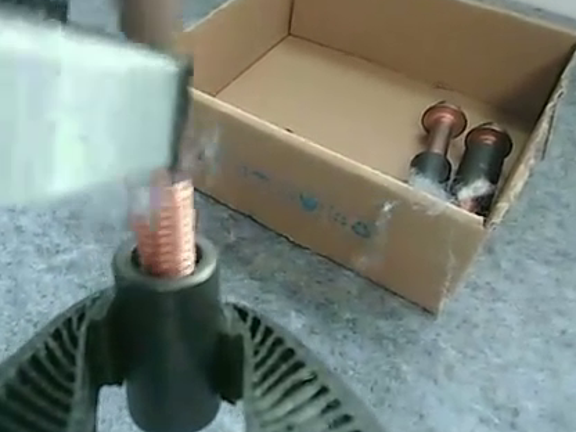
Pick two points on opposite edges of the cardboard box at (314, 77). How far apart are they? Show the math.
True size ~ 15.8 cm
Edges: (201, 21), (524, 182)
Apparent size = sqrt((524 - 201)**2 + (182 - 21)**2) = 361 px
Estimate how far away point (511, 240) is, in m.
0.265
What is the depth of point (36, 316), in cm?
23.5
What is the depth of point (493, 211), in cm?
21.2
